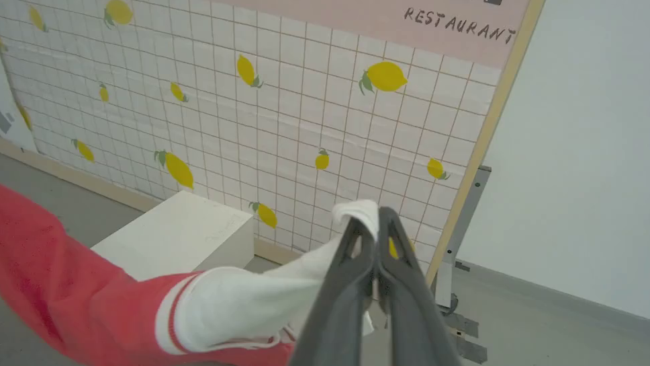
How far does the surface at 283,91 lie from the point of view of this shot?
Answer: 67.0 centimeters.
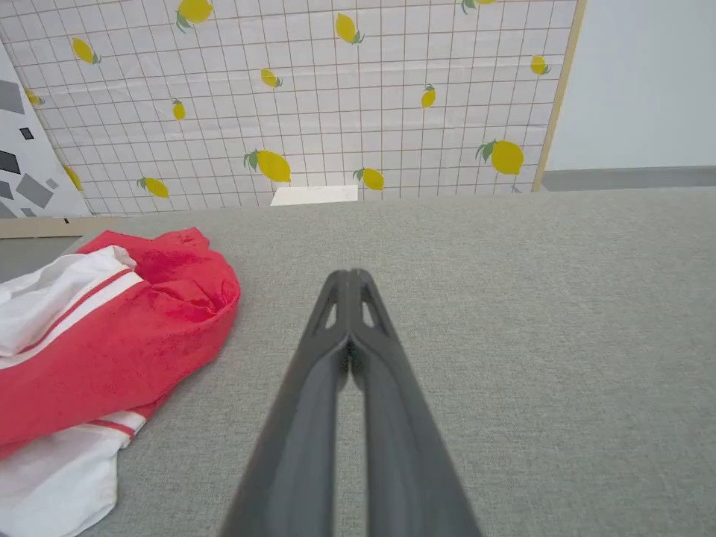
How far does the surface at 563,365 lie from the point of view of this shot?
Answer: 24.6 centimeters.
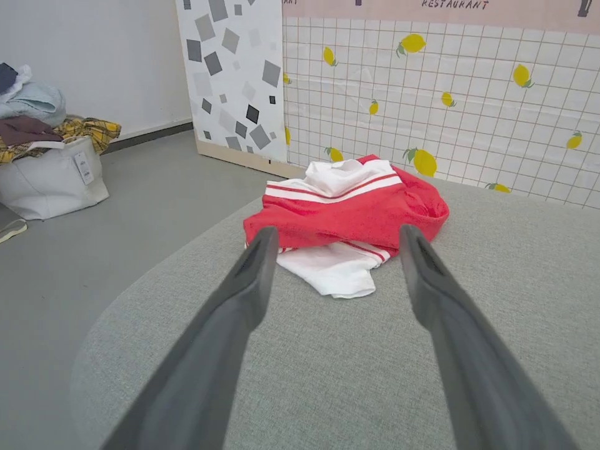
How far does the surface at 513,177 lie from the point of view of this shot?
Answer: 87.2 centimeters.
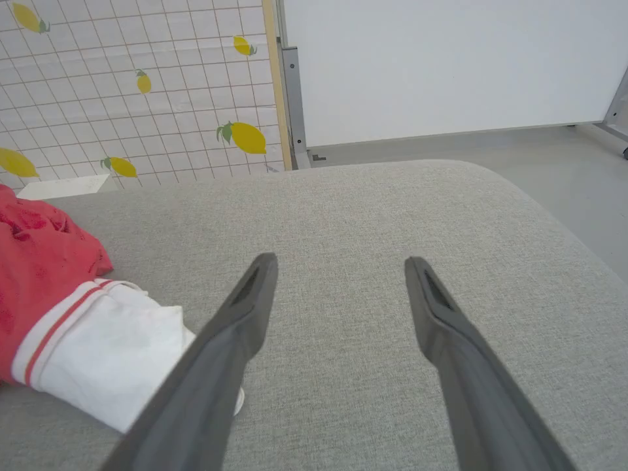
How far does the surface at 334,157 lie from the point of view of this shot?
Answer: 112.6 centimeters.
